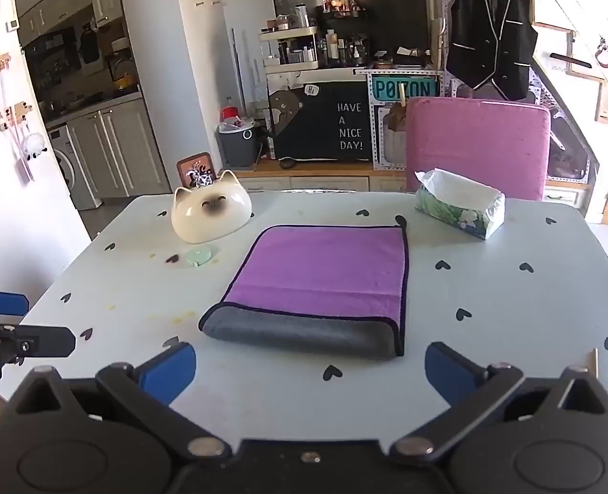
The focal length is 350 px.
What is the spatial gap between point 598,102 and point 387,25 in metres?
1.339

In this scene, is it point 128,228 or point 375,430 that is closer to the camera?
point 375,430

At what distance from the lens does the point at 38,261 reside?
107.3cm

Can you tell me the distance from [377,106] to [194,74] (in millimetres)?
1097

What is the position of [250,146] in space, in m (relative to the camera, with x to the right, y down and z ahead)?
(-0.348, -0.646, 2.207)

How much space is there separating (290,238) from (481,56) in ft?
4.779

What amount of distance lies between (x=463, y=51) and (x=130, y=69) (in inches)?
83.20

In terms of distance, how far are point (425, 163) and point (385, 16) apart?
102.3 cm

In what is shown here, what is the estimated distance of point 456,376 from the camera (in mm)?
95

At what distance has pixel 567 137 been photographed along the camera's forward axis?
1.533 m

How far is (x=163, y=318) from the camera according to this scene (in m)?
0.557

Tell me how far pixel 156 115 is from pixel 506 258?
223.3 cm

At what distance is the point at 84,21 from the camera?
6.999 feet

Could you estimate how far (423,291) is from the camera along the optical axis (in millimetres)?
532

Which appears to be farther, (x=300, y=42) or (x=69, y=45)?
(x=69, y=45)

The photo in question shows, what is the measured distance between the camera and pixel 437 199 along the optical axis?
2.078 ft

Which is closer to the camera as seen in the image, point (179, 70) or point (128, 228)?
point (128, 228)

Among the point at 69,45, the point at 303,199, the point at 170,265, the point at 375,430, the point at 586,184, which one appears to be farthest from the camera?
the point at 69,45

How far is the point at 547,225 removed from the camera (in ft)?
2.036

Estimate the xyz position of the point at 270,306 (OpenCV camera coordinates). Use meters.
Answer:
(-0.053, 0.092, 0.548)

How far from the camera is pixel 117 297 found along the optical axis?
2.024 feet

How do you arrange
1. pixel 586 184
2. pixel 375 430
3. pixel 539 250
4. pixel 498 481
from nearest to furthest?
pixel 498 481
pixel 375 430
pixel 539 250
pixel 586 184

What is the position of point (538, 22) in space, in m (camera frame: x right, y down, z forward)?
(1.154, -1.138, 1.206)
